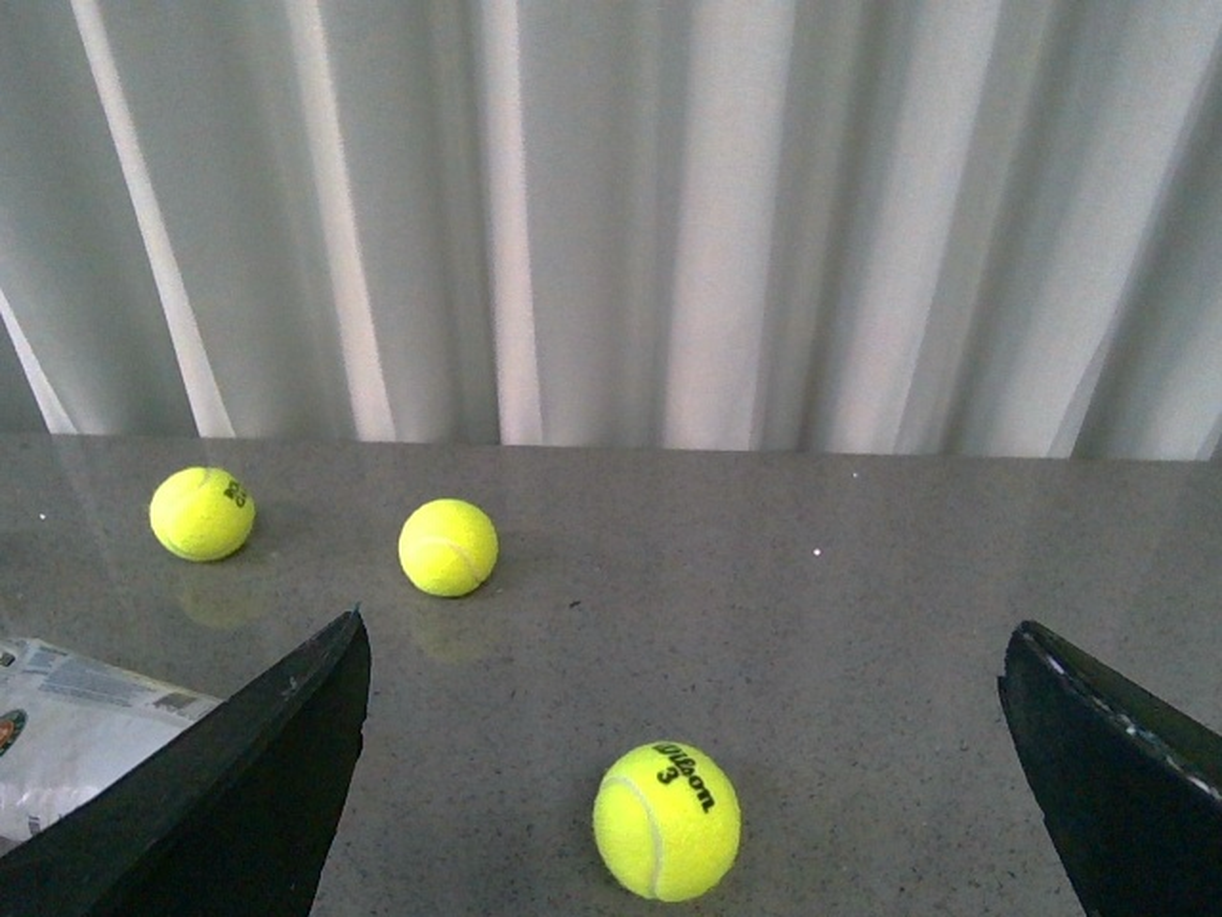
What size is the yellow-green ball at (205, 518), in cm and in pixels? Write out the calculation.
Real size ≈ 7.0 cm
Edge pixels: (175, 473), (229, 554)
Size in the image = √((229 − 175)² + (554 − 473)²) = 97 px
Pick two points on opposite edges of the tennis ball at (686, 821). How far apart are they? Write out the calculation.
Real size ≈ 6.5 cm
Edge pixels: (594, 821), (739, 821)
Size in the image = 739 − 594 = 145 px
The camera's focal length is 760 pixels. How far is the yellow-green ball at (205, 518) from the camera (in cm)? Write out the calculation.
Distance = focal length × real size / size in the image = 760 × 7.0 / 97 = 54.8 cm
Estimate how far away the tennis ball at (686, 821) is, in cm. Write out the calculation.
Distance = focal length × real size / size in the image = 760 × 6.5 / 145 = 34.1 cm
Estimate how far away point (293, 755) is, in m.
0.080
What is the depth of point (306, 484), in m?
0.657
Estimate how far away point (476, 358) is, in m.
0.722
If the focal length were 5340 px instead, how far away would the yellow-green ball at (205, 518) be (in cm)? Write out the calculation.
Distance = focal length × real size / size in the image = 5340 × 7.0 / 97 = 385.4 cm
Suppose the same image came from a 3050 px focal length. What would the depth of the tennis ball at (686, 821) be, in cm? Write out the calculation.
Distance = focal length × real size / size in the image = 3050 × 6.5 / 145 = 136.7 cm
